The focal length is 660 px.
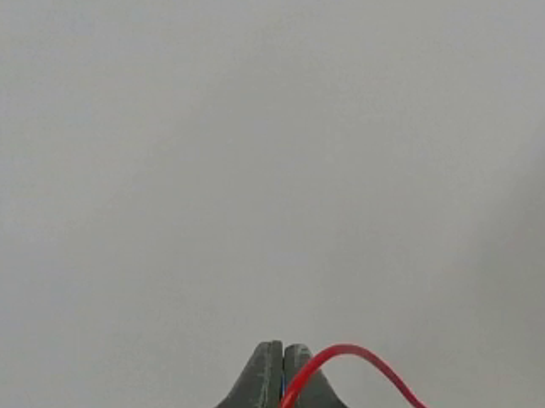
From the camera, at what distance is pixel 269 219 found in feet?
1.79

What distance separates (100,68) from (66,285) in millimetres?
221

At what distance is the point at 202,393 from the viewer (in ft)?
2.18

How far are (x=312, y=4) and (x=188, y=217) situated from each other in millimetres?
202

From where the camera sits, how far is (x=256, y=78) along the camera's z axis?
1.617ft

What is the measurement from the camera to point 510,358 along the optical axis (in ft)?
1.83

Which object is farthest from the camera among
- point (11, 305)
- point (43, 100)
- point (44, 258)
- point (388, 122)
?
point (11, 305)

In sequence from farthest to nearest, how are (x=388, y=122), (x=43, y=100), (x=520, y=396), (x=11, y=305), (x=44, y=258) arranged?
(x=11, y=305), (x=44, y=258), (x=520, y=396), (x=43, y=100), (x=388, y=122)

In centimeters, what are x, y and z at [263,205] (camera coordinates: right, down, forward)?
(-0.7, 0.2, 54.0)

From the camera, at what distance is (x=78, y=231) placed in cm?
59.5

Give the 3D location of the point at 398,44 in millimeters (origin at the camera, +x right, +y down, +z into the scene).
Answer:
(85, -106, 459)

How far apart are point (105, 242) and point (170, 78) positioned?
0.17 metres

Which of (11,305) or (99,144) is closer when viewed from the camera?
(99,144)

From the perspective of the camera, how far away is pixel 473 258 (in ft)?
1.71

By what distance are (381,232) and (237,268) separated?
13.1cm

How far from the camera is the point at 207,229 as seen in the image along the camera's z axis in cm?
56.3

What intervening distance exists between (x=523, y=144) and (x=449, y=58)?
3.22 inches

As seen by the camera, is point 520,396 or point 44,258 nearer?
point 520,396

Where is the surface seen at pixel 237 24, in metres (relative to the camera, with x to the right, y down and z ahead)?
(-0.024, -0.123, 0.478)

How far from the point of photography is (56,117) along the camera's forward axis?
0.55m

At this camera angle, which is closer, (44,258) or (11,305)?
(44,258)

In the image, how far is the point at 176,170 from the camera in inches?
21.37

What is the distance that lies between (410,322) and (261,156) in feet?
0.63
